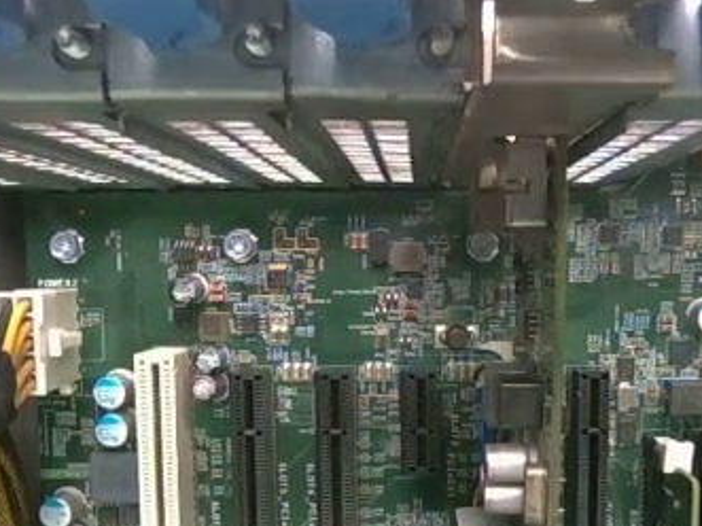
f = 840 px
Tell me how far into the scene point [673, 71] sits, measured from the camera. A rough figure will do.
9 centimeters
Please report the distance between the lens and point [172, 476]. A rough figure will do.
20 centimeters
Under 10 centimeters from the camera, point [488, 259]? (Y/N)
N
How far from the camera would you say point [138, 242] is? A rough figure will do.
21 centimeters
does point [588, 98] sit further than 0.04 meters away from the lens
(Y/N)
Y
